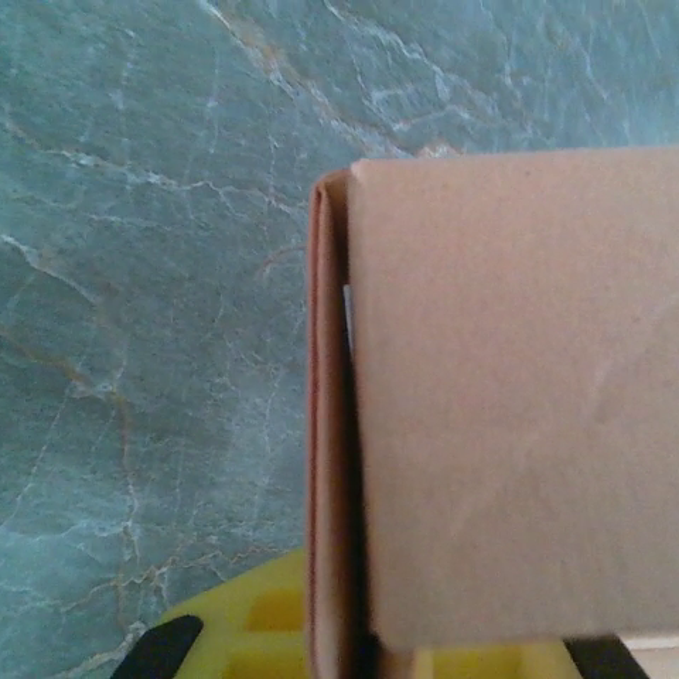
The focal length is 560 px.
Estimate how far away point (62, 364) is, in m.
0.128
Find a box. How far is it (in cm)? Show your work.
Pixel: (569, 442)
Opposite edges: (556, 151), (581, 634)
Span in the image = √((581 − 556)² + (634 − 151)²) = 484 px
Physical span ≈ 5.0 cm
Depth = focal length × physical span ÷ span in the image = 560 × 5.0 ÷ 484 = 5.8 cm
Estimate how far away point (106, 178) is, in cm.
13.1
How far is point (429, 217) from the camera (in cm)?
6.0
